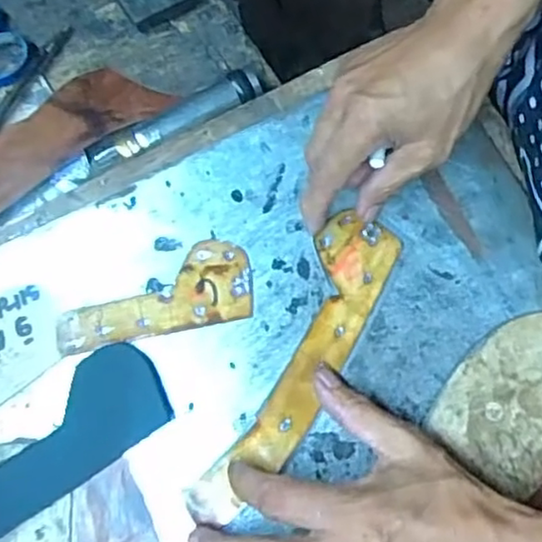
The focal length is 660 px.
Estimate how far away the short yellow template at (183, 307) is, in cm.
39.9
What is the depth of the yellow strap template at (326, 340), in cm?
38.6
